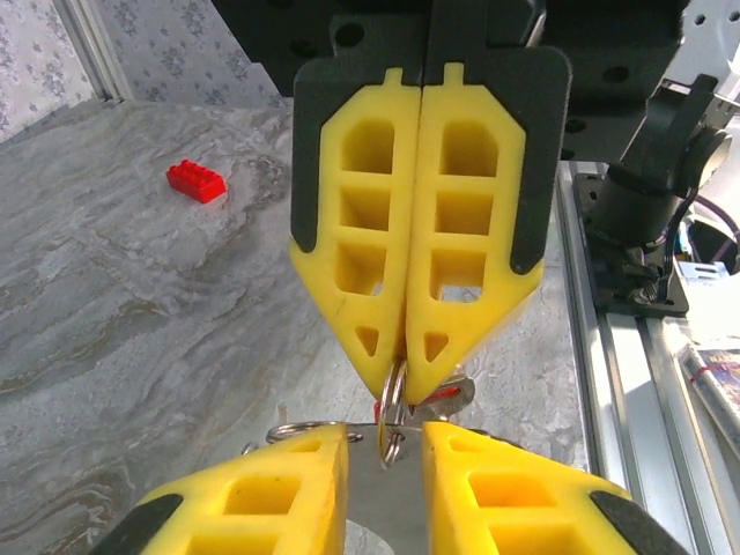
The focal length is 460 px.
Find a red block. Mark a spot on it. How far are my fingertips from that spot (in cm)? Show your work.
Where the fingertips would meet: pixel (382, 448), depth ≈ 9.3 cm
Red block: pixel (189, 178), depth ≈ 49.2 cm
Forward = object depth − fingertip depth = 49.2 − 9.3 = 39.9 cm
Right of the fingertips ≈ -20.4 cm
Down from the fingertips ≈ -14.3 cm
Straight-line distance = √(forward² + right² + down²) = √(39.9² + (-20.4)² + (-14.3)²) = 47.0 cm
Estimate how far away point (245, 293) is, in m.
0.392
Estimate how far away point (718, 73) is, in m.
0.293
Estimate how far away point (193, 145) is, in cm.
59.0
